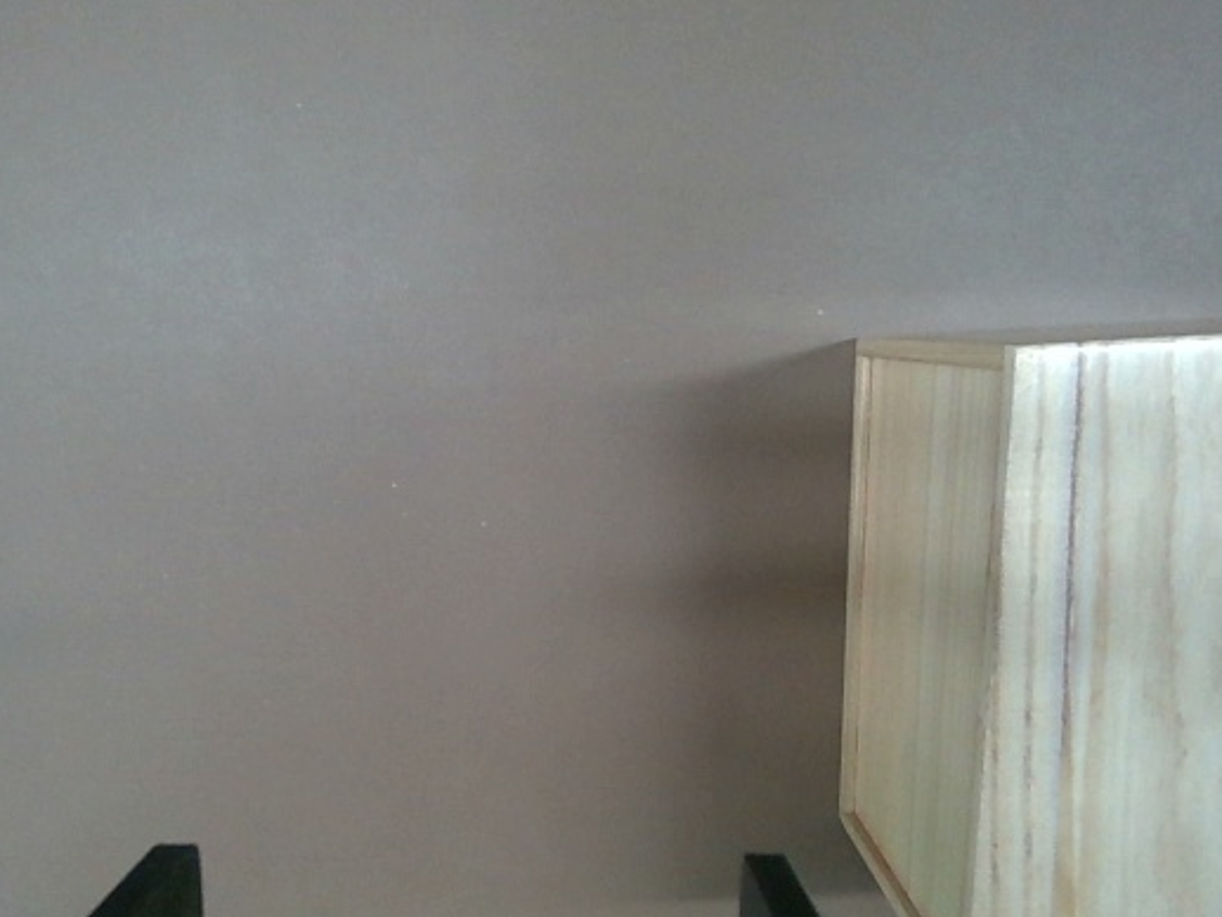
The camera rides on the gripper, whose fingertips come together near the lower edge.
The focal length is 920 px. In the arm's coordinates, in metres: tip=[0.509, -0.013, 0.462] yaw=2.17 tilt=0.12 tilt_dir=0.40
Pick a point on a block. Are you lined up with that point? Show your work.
Block: at (1060, 804)
Going straight down, the gripper lands at: (531, 510)
Error right in the picture ≈ 0.259 m
Error up in the picture ≈ -0.115 m
Picture right, in the arm's axes = (cos(yaw), sin(yaw)) = (cos(2.17), sin(2.17)) = (-0.564, 0.826)
Picture up, in the arm's axes = (-sin(yaw), cos(yaw)) = (-0.826, -0.564)
Move = error right × picture right + error up × picture up = 0.259 × (-0.564, 0.826) + (-0.115) × (-0.826, -0.564) = (-0.051, 0.279) m
New position = tip + move = (0.509, -0.013) + (-0.051, 0.279) = (0.458, 0.266) m
Distance to move = √((-0.051)² + 0.279²) = 0.284 m
Lined up (within 0.02 m)? 0.284 ≥ 0.02, so no
